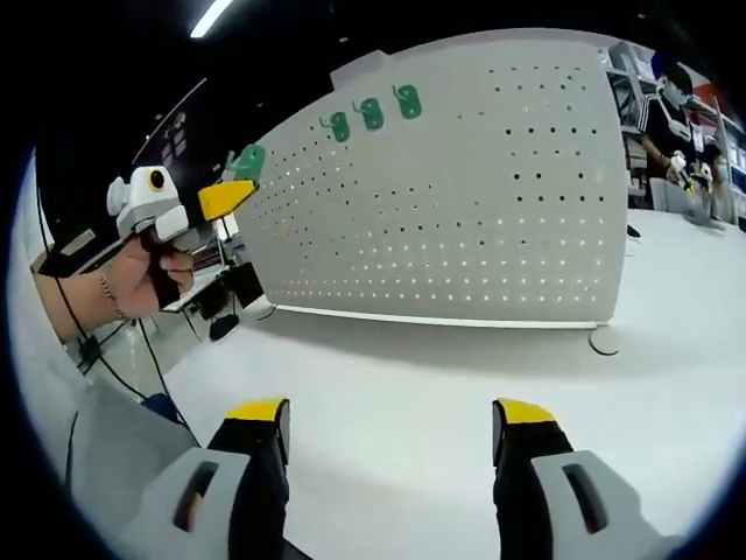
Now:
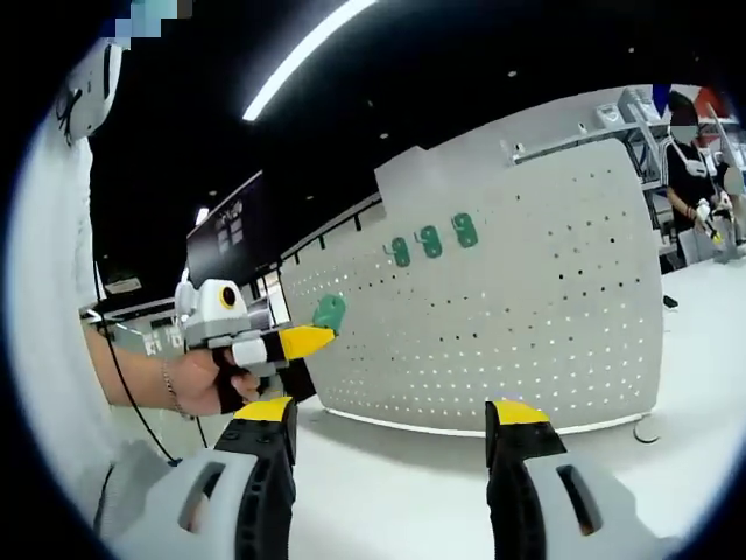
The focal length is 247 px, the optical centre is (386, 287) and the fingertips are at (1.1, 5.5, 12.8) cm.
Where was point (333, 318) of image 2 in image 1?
[252, 168]
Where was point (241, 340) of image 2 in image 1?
[165, 213]
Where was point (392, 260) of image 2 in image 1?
[330, 134]
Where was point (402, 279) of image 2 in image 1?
[341, 154]
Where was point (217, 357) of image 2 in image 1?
[145, 241]
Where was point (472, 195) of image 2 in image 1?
[420, 69]
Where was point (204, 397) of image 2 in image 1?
[140, 290]
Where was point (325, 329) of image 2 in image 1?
[245, 181]
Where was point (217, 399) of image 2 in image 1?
[153, 292]
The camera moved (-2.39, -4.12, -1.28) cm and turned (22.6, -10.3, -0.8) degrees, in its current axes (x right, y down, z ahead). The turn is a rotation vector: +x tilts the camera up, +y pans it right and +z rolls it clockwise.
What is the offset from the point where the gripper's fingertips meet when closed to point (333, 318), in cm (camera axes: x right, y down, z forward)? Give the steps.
Same point in image 1: (252, 168)
Lens distortion: too large to triangulate
Depth by eye ≈ 21.9 cm
Right of the camera = (x - centre x) × depth / focal length = (333 - 386) × 21.9 / 247 = -4.7 cm
Down from the camera = (y - centre y) × depth / focal length = (318 - 287) × 21.9 / 247 = 2.7 cm
Offset = (right, down, depth) - fingertips = (-4.7, 2.7, 21.9) - (1.1, 5.5, 12.8) = (-5.8, -2.8, 9.1) cm
Between the fingers? no
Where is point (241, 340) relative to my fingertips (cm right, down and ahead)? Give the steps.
Same point in image 1: (165, 213)
Lens distortion: too large to triangulate
Depth by eye ≈ 20.2 cm
Right of the camera ≈ -13.8 cm
Down from the camera ≈ 5.0 cm
Offset = (right, down, depth) - fingertips = (-13.8, 5.0, 20.2) - (1.1, 5.5, 12.8) = (-14.9, -0.5, 7.4) cm
Between the fingers? no
